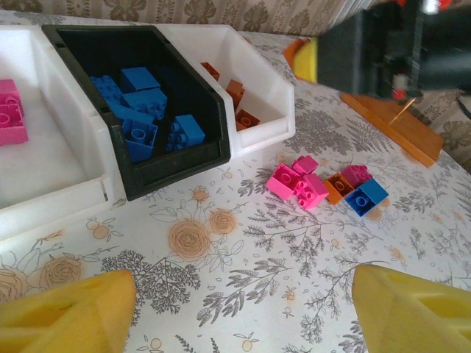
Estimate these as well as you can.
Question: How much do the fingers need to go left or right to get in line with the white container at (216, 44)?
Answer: Left: 34 millimetres.

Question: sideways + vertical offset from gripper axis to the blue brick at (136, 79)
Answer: Left: 122 millimetres, then up: 29 millimetres.

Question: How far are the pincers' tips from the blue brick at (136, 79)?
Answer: 309 millimetres.

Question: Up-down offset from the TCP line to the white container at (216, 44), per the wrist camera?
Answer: Up: 64 millimetres.

